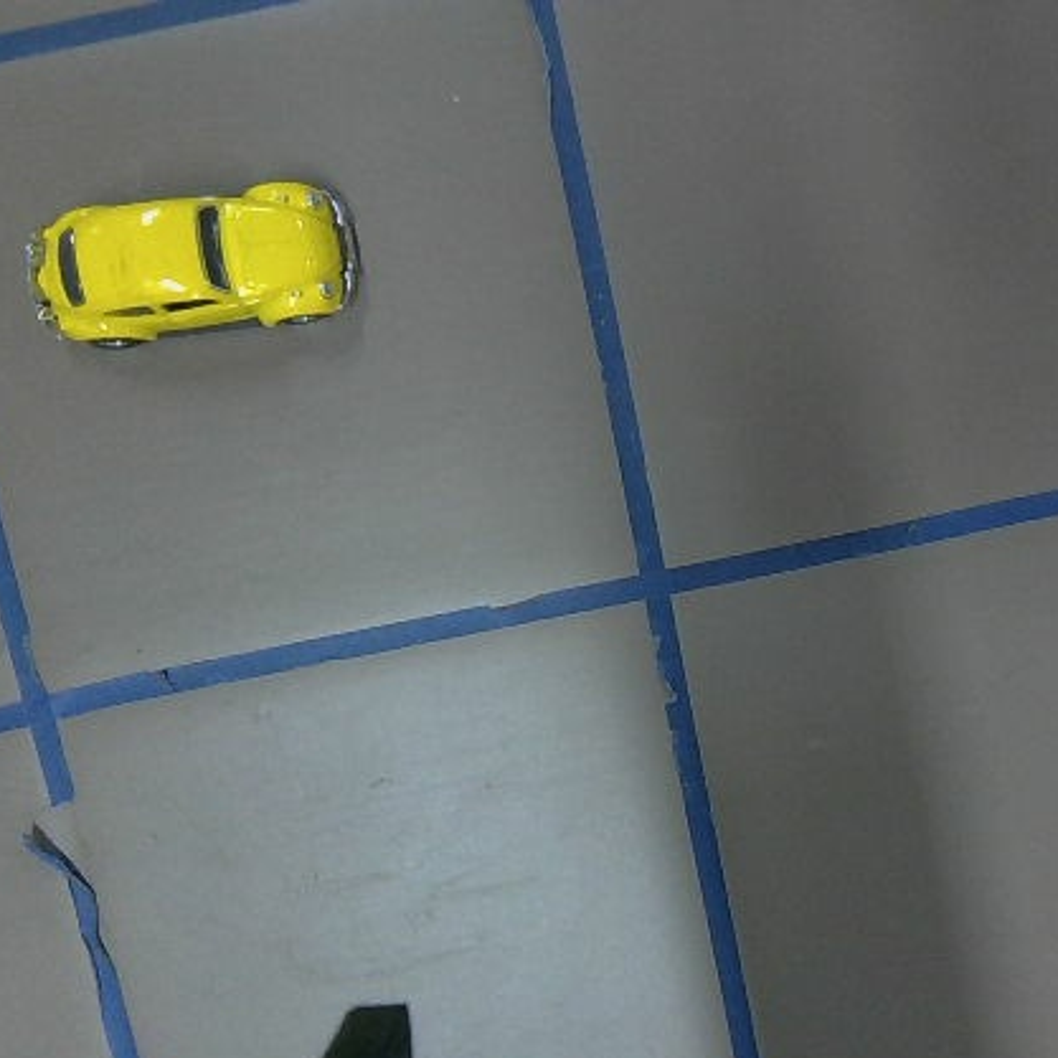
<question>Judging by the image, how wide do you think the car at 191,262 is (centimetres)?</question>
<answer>4.5</answer>
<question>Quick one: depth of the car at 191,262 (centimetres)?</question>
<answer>41.0</answer>
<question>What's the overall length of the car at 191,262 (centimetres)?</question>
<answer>11.6</answer>
